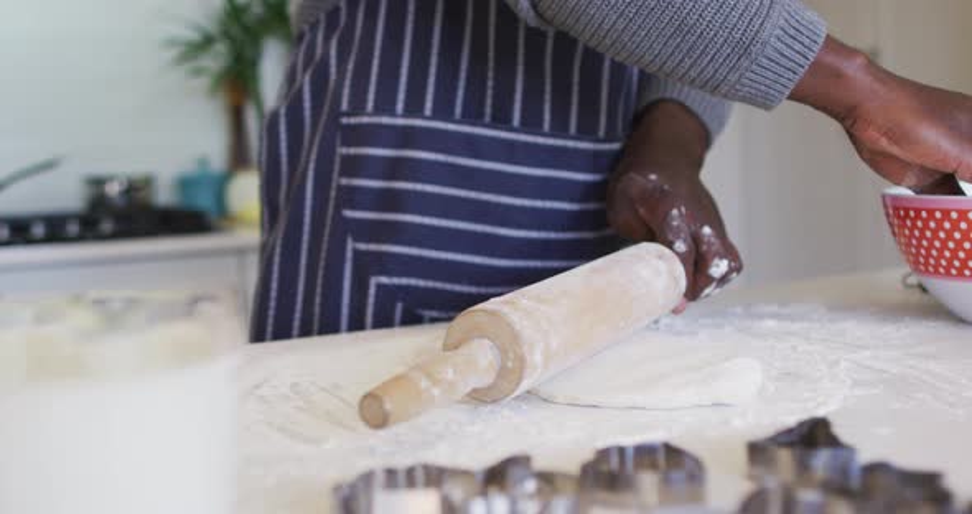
Could you tell me the width of the rolling pin handle? Round it. Answer: Around 3 centimetres.
Looking at the wooden rolling pin, how wide is it? Round it. Answer: Around 6 centimetres.
Who's farther from the camera here, the rolled dough or the rolling pin handle? Answer: The rolled dough.
